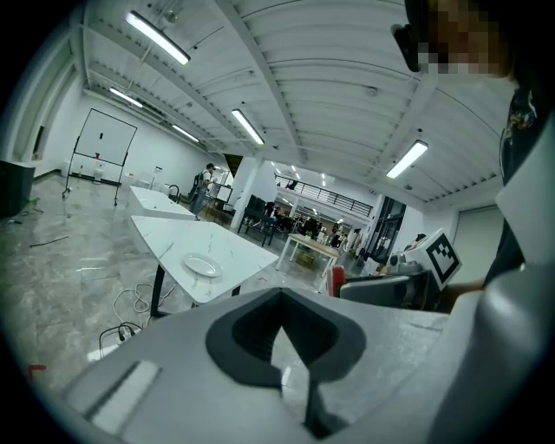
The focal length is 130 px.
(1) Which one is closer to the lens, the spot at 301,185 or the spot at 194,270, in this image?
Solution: The spot at 194,270 is the nearer one.
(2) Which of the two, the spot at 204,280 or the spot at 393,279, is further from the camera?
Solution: The spot at 204,280 sits farther back.
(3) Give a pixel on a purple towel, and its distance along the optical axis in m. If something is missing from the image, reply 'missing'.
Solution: missing
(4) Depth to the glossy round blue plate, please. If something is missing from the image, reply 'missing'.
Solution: missing
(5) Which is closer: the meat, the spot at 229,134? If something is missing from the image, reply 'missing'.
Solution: missing
